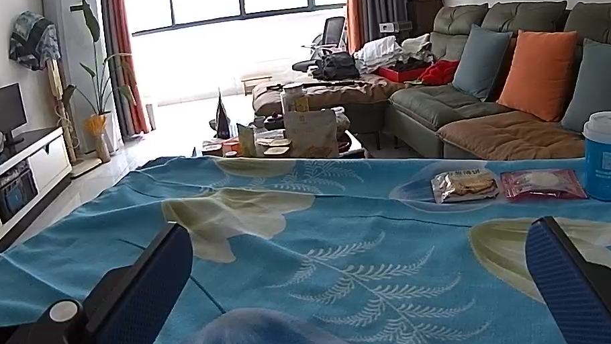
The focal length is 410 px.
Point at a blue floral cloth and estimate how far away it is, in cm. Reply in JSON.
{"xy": [354, 318], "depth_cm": 23.8}
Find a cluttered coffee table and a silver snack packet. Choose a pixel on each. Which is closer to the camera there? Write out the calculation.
Cluttered coffee table: pixel (287, 140), depth ~ 125.0 cm
Silver snack packet: pixel (465, 187), depth ~ 38.4 cm
Comparison: 38.4 < 125.0
Closer to the camera: silver snack packet
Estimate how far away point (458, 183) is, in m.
0.394
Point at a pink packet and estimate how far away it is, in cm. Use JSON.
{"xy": [542, 185], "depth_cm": 37.5}
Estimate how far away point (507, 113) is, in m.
1.801
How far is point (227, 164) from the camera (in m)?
0.514
